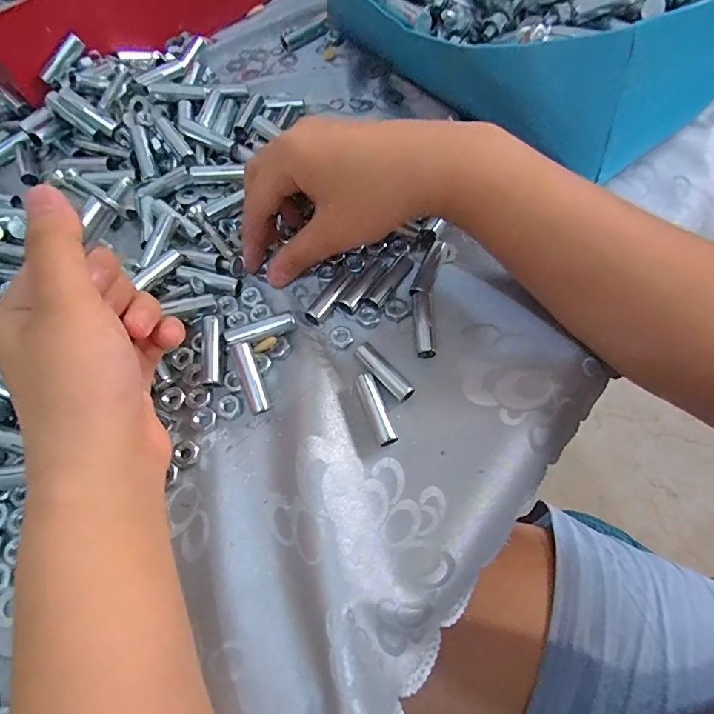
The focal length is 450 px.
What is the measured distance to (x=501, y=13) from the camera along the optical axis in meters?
0.255

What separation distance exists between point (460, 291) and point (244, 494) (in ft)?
0.559

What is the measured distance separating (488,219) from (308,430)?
0.458 feet

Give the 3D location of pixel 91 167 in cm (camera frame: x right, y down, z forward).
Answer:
(-19.1, -13.6, 32.1)

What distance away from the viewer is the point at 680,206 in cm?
30.0

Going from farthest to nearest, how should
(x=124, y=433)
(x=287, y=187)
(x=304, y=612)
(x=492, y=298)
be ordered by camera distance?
(x=492, y=298) > (x=287, y=187) > (x=304, y=612) > (x=124, y=433)

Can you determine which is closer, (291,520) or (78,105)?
(291,520)

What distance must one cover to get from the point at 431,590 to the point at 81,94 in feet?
1.291

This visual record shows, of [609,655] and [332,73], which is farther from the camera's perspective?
[332,73]

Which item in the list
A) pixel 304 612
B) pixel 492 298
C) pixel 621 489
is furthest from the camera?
pixel 621 489

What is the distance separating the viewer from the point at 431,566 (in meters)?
0.212

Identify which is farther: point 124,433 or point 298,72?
point 298,72

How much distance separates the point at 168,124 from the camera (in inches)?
12.23

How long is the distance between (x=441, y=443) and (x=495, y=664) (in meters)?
0.157

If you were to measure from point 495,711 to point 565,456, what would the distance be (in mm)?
784

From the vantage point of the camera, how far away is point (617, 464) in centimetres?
94.4

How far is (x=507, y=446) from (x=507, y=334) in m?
0.066

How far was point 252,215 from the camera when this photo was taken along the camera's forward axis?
248mm

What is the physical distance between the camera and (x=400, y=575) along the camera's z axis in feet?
0.681

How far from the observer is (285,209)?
278 mm

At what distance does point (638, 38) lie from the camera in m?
0.231

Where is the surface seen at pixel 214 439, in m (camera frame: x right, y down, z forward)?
(-0.077, 0.045, 0.240)

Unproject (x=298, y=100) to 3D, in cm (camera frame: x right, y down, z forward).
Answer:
(-4.6, -19.9, 34.4)
